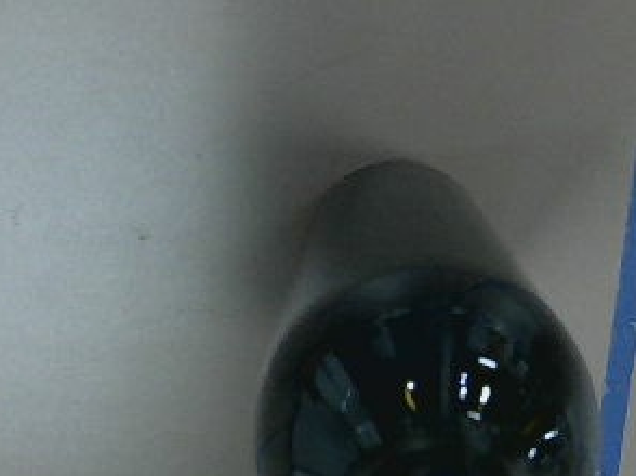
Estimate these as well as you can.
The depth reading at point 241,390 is 14 inches.
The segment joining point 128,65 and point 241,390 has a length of 5 inches.
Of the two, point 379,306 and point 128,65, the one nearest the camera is point 379,306.
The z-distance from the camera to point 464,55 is 13 inches.
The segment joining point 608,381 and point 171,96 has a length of 7 inches.
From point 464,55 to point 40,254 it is 6 inches.
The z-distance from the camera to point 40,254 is 14 inches.
